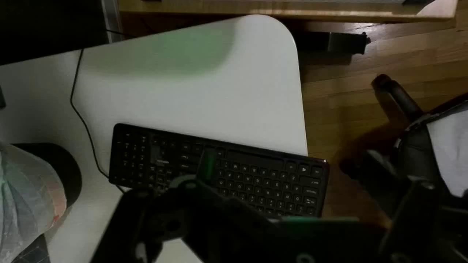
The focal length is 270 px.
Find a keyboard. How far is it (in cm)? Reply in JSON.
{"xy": [276, 180], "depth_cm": 51.5}
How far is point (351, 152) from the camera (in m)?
1.23
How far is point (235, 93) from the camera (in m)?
0.52
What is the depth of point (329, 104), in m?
1.22
